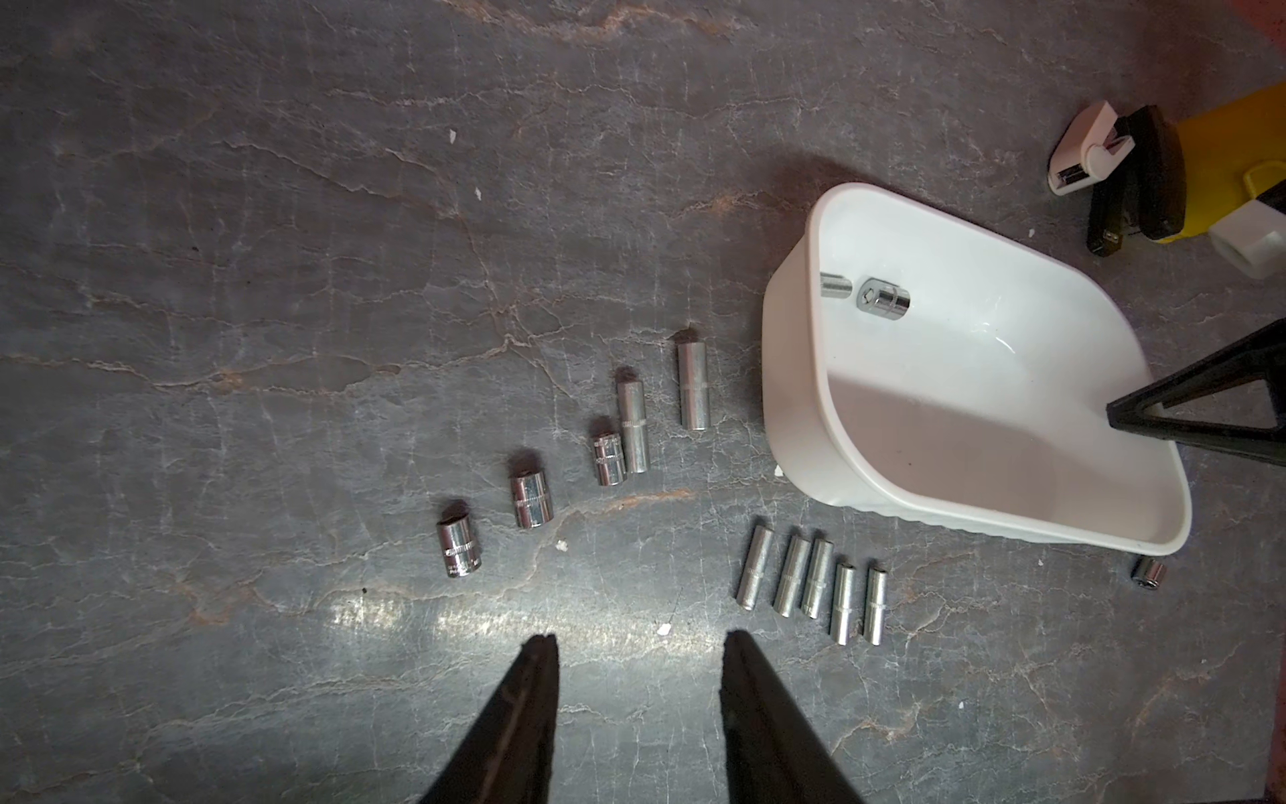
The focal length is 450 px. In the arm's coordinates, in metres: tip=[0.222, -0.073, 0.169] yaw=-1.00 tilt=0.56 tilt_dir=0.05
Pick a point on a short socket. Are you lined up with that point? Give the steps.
Short socket: at (533, 509)
Going straight down, the gripper lands at: (552, 503)
Gap right in the picture ≈ -0.011 m
Gap up in the picture ≈ -0.002 m
Picture right, in the arm's axes = (cos(yaw), sin(yaw)) = (cos(-1.00), sin(-1.00)) = (0.540, -0.841)
Picture up, in the arm's axes = (-sin(yaw), cos(yaw)) = (0.841, 0.540)
Move = gap right × picture right + gap up × picture up = -0.011 × (0.540, -0.841) + (-0.002) × (0.841, 0.540) = (-0.008, 0.008) m
New position = tip + move = (0.222, -0.073) + (-0.008, 0.008) = (0.214, -0.065) m
Length of the move = √((-0.008)² + 0.008²) = 0.011 m
Lined up (within 0.02 m)? 0.011 < 0.02, so yes
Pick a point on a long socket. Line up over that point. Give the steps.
Long socket: at (757, 559)
Going straight down, the gripper lands at: (552, 503)
Gap right in the picture ≈ 0.125 m
Gap up in the picture ≈ -0.041 m
Picture right, in the arm's axes = (cos(yaw), sin(yaw)) = (cos(-1.00), sin(-1.00)) = (0.540, -0.841)
Picture up, in the arm's axes = (-sin(yaw), cos(yaw)) = (0.841, 0.540)
Move = gap right × picture right + gap up × picture up = 0.125 × (0.540, -0.841) + (-0.041) × (0.841, 0.540) = (0.033, -0.127) m
New position = tip + move = (0.222, -0.073) + (0.033, -0.127) = (0.255, -0.200) m
Length of the move = √(0.033² + (-0.127)²) = 0.131 m
Lined up to begin with (within 0.02 m)? 0.131 ≥ 0.02, so no
